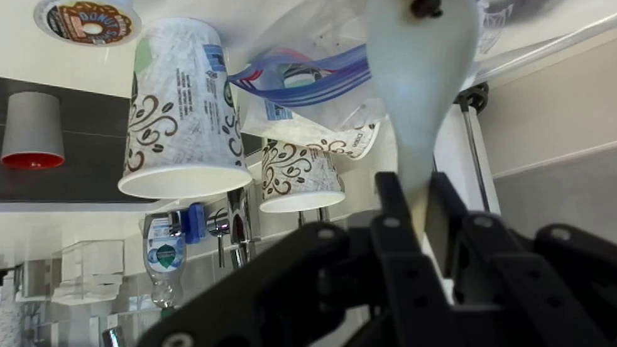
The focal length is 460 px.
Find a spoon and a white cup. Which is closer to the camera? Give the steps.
Spoon: at (426, 64), depth ≈ 15.0 cm
White cup: at (186, 106), depth ≈ 30.0 cm
Depths: 15.0 < 30.0
Answer: spoon
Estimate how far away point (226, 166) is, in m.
0.30
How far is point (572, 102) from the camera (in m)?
0.50
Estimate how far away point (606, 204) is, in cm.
47.1
